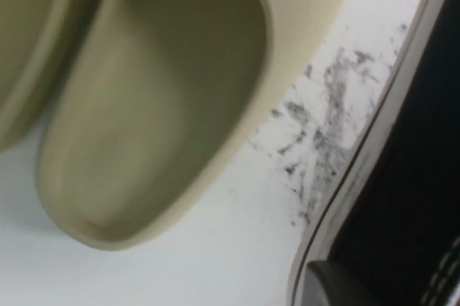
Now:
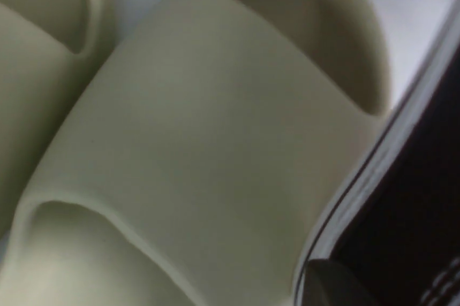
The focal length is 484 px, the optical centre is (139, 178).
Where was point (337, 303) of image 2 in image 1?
on the gripper
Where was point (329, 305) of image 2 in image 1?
on the gripper
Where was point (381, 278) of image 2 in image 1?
on the gripper
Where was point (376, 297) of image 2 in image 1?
on the gripper
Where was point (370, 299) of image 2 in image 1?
on the gripper
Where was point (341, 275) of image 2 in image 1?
on the gripper
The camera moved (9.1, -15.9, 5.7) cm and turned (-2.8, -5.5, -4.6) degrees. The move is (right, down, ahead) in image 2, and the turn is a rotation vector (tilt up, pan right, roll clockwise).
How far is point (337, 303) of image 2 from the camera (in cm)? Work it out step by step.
In image 1: it moves with the camera, so can't triangulate
Depth by eye: about 9.9 cm
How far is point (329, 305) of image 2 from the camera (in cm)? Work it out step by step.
In image 1: it moves with the camera, so can't triangulate
Depth by eye: about 9.9 cm
